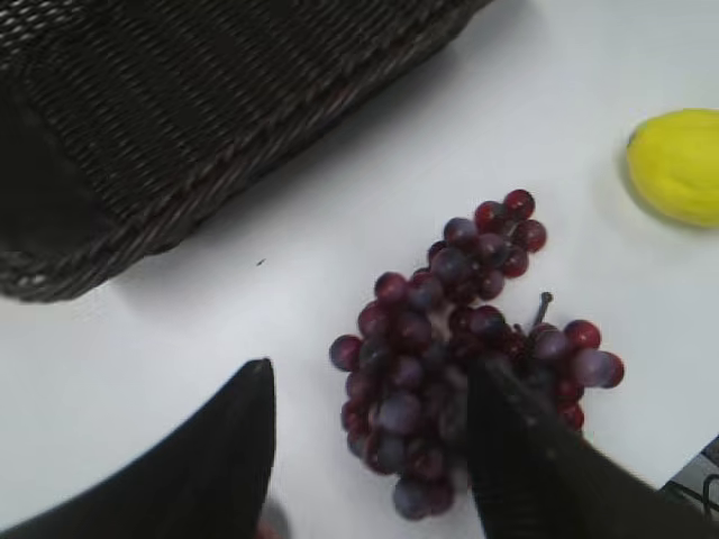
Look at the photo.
Imagine someone sliding the basket at (170, 112) over to the grape at (472, 326). Right or left, in the image? Answer: right
If the gripper moves 0.1 m forward, will its fingertips overshoot the basket at (170, 112)? Answer: no
vertically in the picture, does the basket at (170, 112) go down or up to reach the grape at (472, 326)? Answer: down
Would a 0.07 m advance along the gripper axis leave the fingertips short of the level of the grape at (472, 326)? Answer: yes
